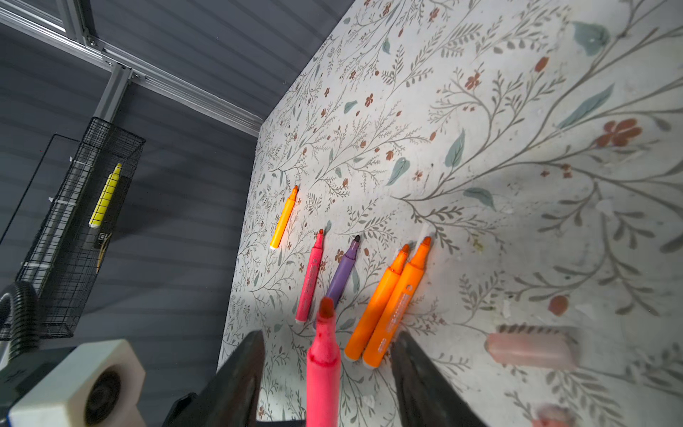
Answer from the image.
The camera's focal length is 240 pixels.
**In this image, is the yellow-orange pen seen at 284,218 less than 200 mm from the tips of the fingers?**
No

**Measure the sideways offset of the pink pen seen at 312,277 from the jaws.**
For the pink pen seen at 312,277: 20 mm left.

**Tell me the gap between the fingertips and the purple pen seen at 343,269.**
Estimated at 180 mm.

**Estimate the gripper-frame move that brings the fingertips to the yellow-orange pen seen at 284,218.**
The fingertips will meet the yellow-orange pen seen at 284,218 after a gripper-frame move of 79 mm left, 127 mm down and 327 mm forward.

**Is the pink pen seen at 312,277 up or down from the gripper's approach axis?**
To aim directly at the pink pen seen at 312,277, the end effector must shift, in its own frame, down.

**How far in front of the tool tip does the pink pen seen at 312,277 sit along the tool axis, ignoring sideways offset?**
About 190 mm.

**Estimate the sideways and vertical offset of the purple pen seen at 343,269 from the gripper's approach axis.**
To center the purple pen seen at 343,269 on the tool axis, the gripper moves 19 mm right and 94 mm down.

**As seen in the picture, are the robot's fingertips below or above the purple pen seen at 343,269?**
The robot's fingertips appear below the purple pen seen at 343,269 in the picture.

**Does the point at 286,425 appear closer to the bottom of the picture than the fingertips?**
Yes.

